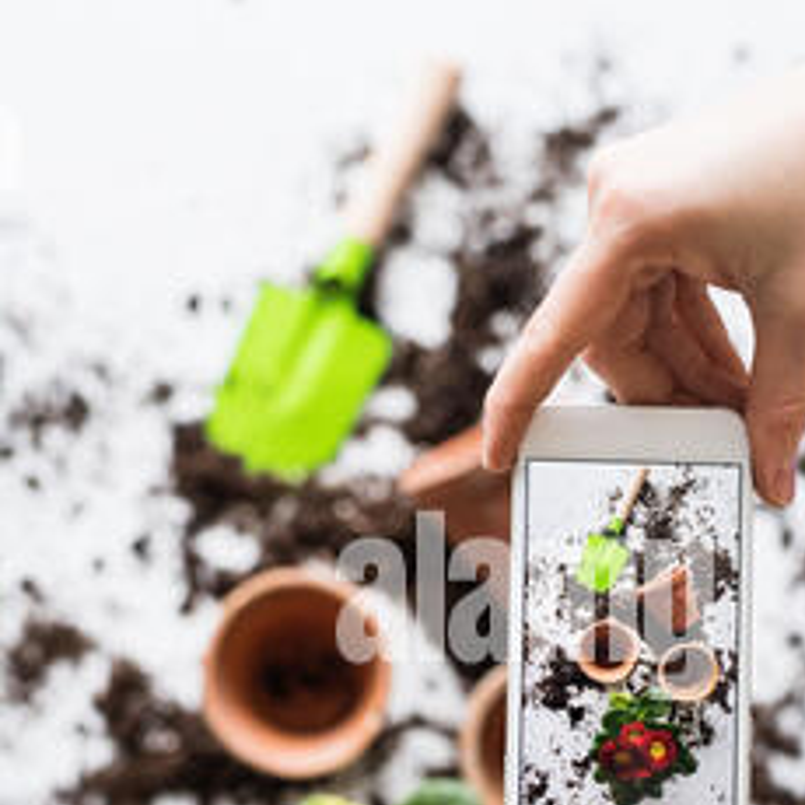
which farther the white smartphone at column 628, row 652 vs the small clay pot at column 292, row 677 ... the small clay pot
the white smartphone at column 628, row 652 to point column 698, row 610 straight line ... 2.6 centimetres
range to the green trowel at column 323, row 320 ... 81.9 centimetres
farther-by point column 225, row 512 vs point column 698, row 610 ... 12.2 centimetres
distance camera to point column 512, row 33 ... 83.6 centimetres
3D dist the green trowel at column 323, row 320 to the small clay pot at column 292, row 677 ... 13.3 centimetres
